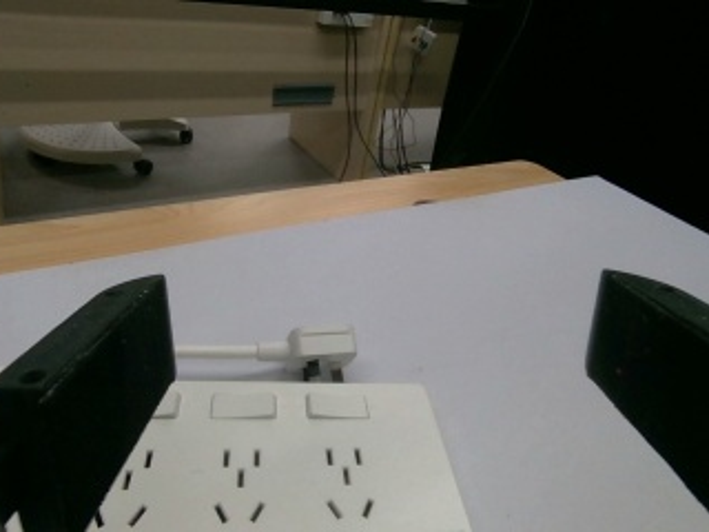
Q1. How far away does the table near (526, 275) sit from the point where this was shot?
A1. 0.403 metres.

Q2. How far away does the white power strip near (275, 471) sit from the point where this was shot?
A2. 0.199 metres.

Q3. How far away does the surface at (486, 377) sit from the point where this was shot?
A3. 0.299 metres.

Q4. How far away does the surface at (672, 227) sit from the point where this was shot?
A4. 0.532 metres.

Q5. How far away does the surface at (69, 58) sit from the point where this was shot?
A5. 1.128 metres.

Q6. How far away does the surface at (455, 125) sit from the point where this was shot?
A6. 1.526 metres.

